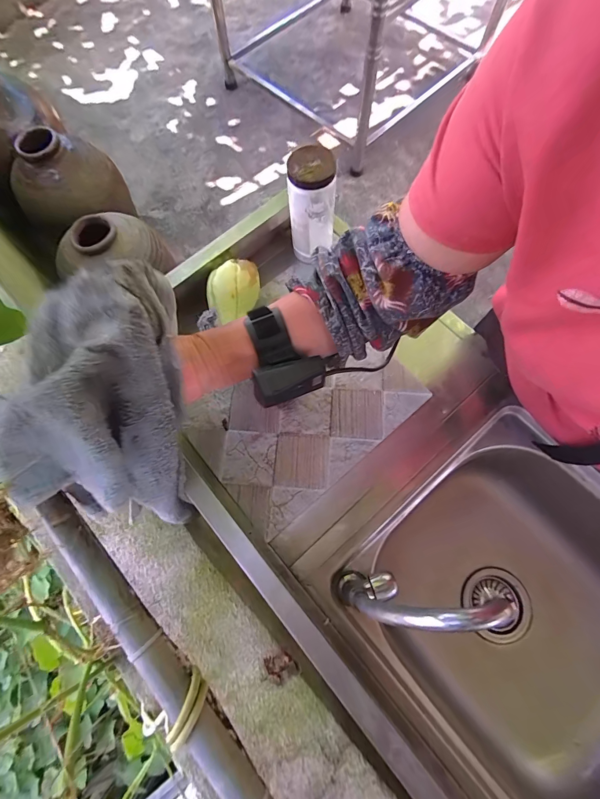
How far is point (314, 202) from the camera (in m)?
0.472
